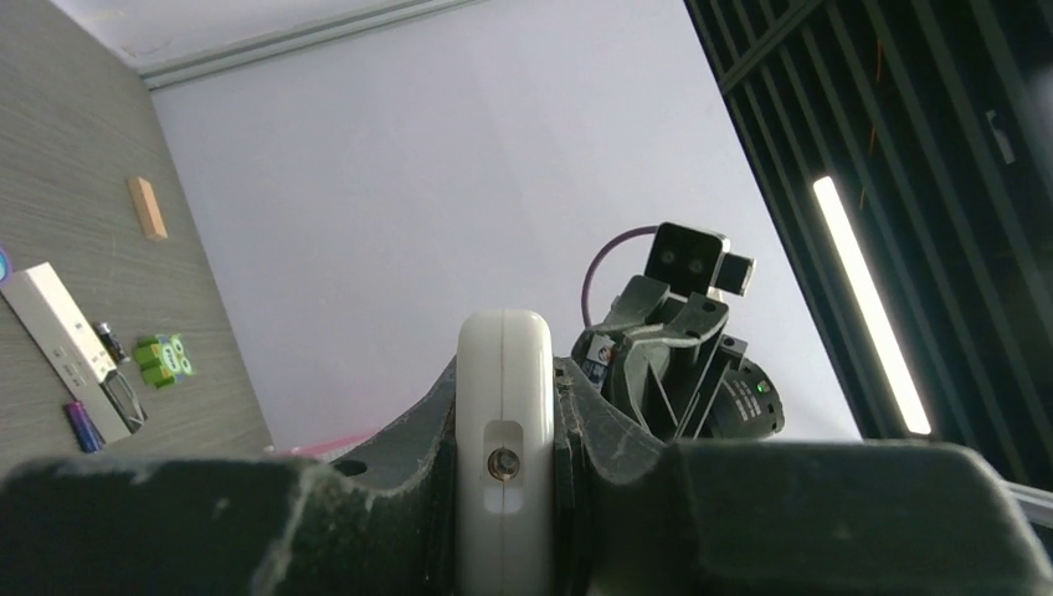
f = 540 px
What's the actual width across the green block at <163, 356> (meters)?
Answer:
Roughly 0.051 m.
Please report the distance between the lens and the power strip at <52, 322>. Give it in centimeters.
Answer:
The depth is 40.6 cm.
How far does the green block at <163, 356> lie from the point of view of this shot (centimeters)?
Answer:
It's about 54.2 cm away.
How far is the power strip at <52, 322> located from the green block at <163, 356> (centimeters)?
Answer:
Looks like 14.3 cm.
